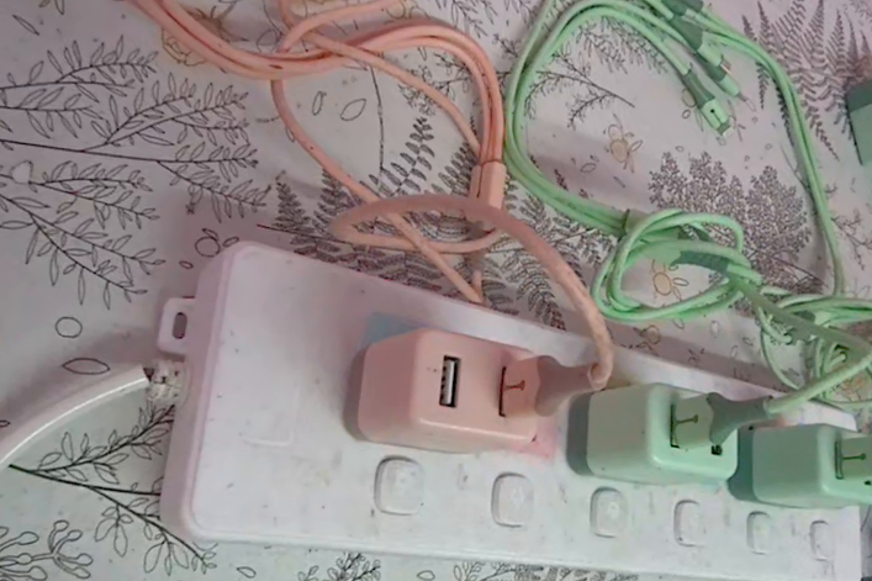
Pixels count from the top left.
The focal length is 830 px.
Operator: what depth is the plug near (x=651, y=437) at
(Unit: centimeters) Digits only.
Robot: 26.1
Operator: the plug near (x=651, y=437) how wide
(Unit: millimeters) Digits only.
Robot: 31
